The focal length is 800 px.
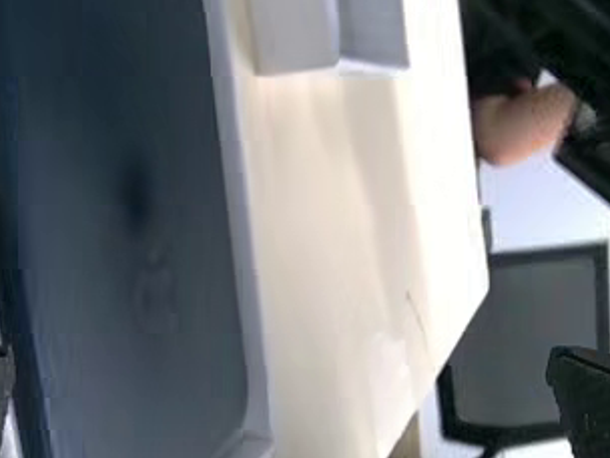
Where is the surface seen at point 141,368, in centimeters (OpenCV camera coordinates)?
(-3.5, 3.0, 16.4)

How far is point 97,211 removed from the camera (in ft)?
0.49

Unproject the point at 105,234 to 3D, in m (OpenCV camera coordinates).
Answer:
(-0.039, 0.001, 0.152)

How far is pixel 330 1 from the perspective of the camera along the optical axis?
0.990ft

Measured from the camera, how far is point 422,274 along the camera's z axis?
471 millimetres

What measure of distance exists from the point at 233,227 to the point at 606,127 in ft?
0.32

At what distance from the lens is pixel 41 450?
0.435 ft

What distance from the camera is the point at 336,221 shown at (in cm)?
33.6

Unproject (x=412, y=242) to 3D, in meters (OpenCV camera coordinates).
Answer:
(0.059, 0.008, 0.456)

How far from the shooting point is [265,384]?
0.23m

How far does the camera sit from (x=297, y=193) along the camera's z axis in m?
0.30

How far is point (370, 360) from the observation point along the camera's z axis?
37.0 centimetres

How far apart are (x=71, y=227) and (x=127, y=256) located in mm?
20

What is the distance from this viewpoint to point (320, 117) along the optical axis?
32.9 cm
